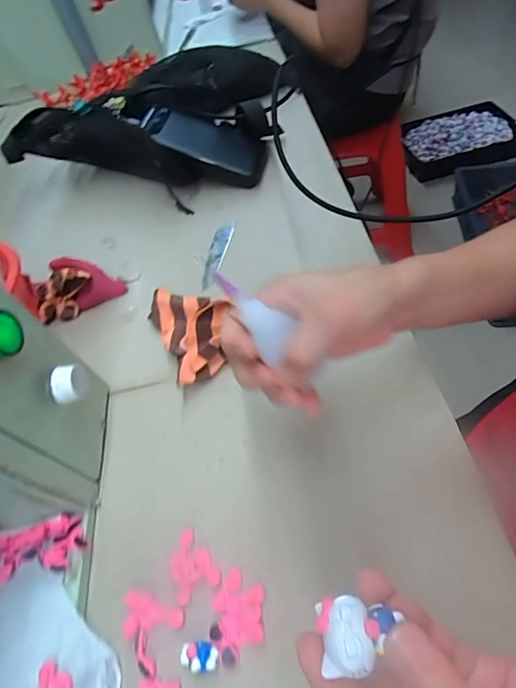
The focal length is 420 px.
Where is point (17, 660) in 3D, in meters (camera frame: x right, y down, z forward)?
(-0.139, 0.183, 0.276)

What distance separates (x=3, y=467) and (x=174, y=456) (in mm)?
115

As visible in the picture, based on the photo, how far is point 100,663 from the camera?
0.278 metres

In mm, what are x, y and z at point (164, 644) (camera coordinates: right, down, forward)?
(-55, 177, 275)

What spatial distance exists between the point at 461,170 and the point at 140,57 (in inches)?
47.42

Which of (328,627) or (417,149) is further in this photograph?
(417,149)

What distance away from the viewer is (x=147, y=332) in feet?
1.363

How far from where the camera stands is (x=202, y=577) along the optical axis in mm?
288

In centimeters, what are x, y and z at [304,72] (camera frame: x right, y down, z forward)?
(9.5, -55.2, 78.9)

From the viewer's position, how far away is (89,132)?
0.533m

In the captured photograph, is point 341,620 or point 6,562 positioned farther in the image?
point 6,562

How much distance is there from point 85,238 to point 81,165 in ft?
0.481

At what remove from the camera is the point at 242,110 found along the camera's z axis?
0.507 metres

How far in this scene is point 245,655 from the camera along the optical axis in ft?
0.862

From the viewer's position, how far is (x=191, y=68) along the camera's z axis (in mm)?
615

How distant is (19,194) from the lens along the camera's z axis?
639mm

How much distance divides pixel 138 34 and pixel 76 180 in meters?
0.476

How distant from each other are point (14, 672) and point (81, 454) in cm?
12.2

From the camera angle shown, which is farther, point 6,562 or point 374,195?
point 374,195

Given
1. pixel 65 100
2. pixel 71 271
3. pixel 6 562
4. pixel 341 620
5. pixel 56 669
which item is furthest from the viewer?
pixel 65 100

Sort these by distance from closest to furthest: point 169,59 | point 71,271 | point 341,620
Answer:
point 341,620
point 71,271
point 169,59

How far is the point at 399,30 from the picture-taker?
76.0 cm

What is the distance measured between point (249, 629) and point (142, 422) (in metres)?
0.167
